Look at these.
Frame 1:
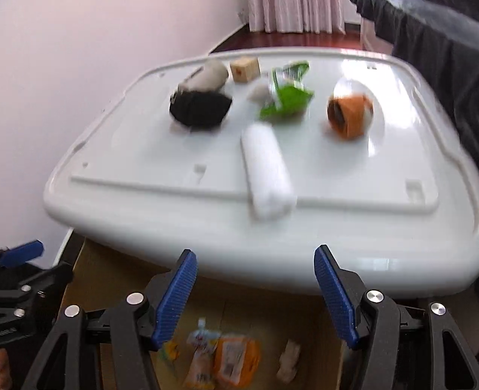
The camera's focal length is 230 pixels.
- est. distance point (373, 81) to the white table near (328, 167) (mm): 225
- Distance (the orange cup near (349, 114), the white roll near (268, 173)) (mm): 110
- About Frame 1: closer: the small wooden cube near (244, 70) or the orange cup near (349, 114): orange cup
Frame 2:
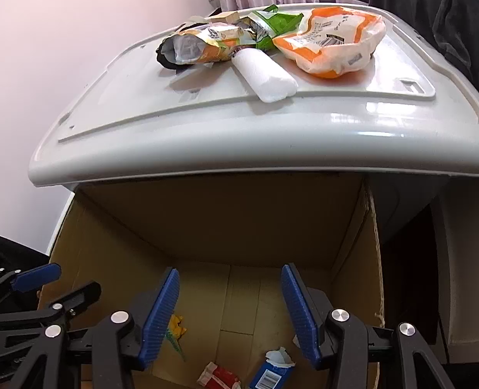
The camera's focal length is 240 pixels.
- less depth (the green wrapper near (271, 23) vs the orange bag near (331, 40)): orange bag
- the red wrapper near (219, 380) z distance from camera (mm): 328
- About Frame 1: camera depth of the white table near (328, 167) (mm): 218
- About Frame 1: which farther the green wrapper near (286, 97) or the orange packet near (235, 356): orange packet
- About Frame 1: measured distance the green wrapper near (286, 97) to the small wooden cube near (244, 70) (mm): 128
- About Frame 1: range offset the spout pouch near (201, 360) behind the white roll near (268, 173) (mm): 178
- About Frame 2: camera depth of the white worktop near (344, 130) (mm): 150
